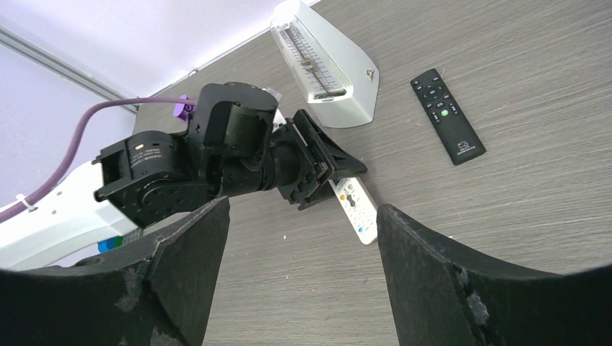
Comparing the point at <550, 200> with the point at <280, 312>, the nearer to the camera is the point at <550, 200>.
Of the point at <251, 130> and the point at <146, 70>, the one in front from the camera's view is the point at <251, 130>.
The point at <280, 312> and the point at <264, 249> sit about 10.2 cm from each other.
